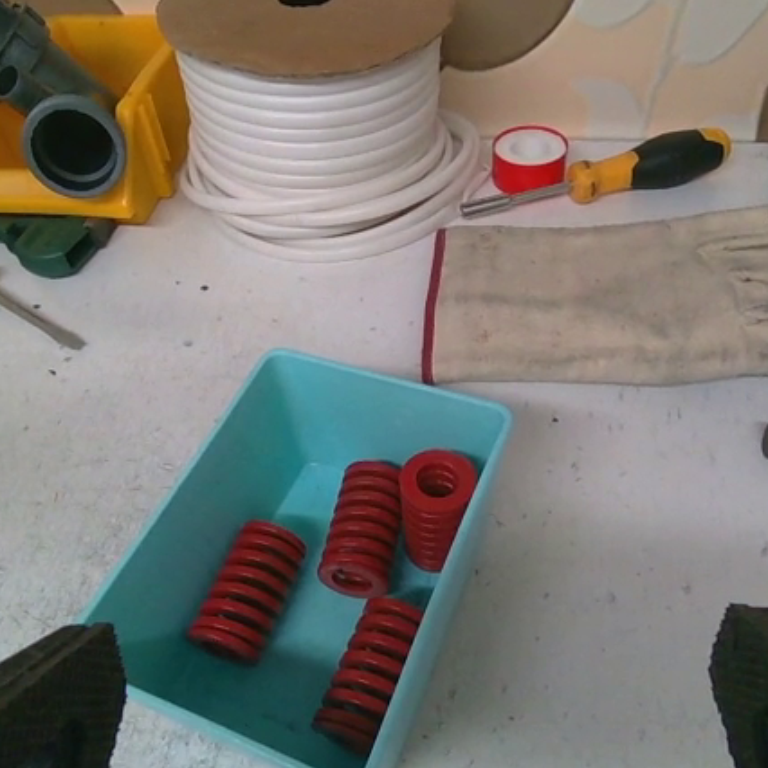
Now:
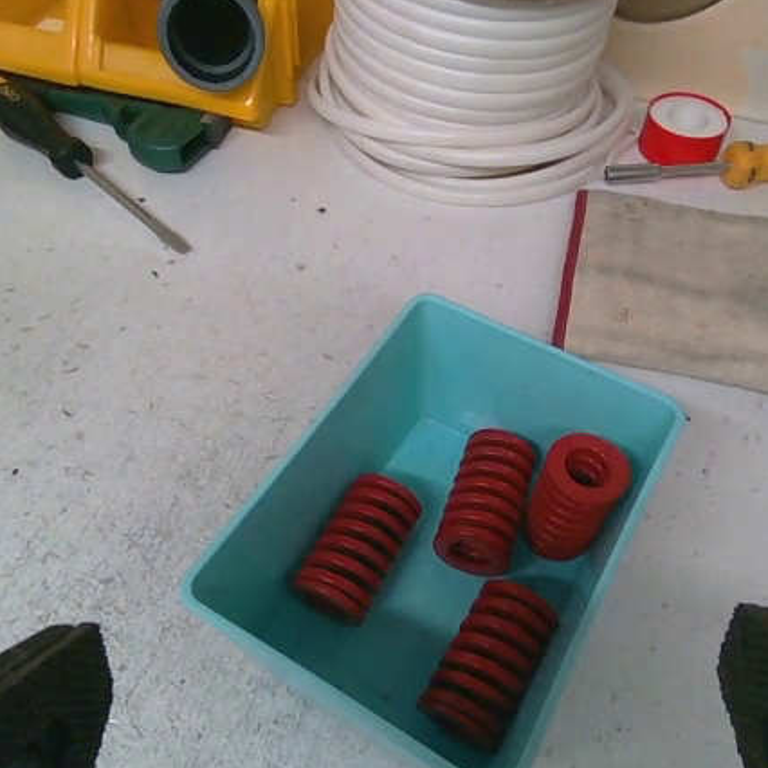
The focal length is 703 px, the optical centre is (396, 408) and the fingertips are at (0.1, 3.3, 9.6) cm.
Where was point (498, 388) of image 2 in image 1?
[366, 423]
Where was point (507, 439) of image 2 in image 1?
[375, 468]
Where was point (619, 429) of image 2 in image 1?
[464, 440]
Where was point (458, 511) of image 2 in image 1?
[337, 540]
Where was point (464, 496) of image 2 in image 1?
[341, 526]
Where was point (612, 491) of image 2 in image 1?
[461, 496]
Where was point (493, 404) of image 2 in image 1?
[366, 439]
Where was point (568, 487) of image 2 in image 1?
[421, 500]
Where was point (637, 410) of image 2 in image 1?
[476, 420]
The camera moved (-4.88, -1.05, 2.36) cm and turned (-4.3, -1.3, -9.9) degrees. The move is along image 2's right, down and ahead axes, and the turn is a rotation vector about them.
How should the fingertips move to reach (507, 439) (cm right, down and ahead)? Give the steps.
In image 1: (375, 468)
Lens distortion: small
Without the rotation = (375, 468) rotated by (4.3, 1.3, 9.9) degrees = (386, 412)
Shift in x = 386 - 507 = -121 px
Pixels from centre = 386 - 396 = -10 px
Depth = (focal length · move right - pixels from centre · move ahead) / shift = (703 · (-4.88) - (-10) · 2.36) / (-121) = (-3430.64 - (-23.6)) / (-121) = -3407.04 / (-121) = 28.2 cm
Right of the camera = (x - centre x) · depth / focal length = (507 - 396) · 28.2 / 703 = 4.5 cm
Down from the camera = (y - centre y) · depth / focal length = (439 - 408) · 28.2 / 703 = 1.2 cm
From the fingertips = (right, down, depth) - fingertips = (4.5, 1.2, 28.2) - (0.1, 3.3, 9.6) = (4.4, -2.1, 18.6) cm
Between the fingers? no
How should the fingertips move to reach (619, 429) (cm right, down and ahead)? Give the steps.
In image 1: (464, 440)
Lens distortion: small
Without the rotation = (464, 440) rotated by (4.3, 1.3, 9.9) degrees = (478, 400)
Shift in x = 478 - 619 = -141 px
Pixels from centre = 478 - 396 = 82 px
Depth = (focal length · move right - pixels from centre · move ahead) / shift = (703 · (-4.88) - 82 · 2.36) / (-141) = (-3430.64 - 193.52) / (-141) = -3624.16 / (-141) = 25.7 cm
Right of the camera = (x - centre x) · depth / focal length = (619 - 396) · 25.7 / 703 = 8.2 cm
Down from the camera = (y - centre y) · depth / focal length = (429 - 408) · 25.7 / 703 = 0.8 cm
From the fingertips = (right, down, depth) - fingertips = (8.2, 0.8, 25.7) - (0.1, 3.3, 9.6) = (8.1, -2.5, 16.1) cm
Between the fingers? no
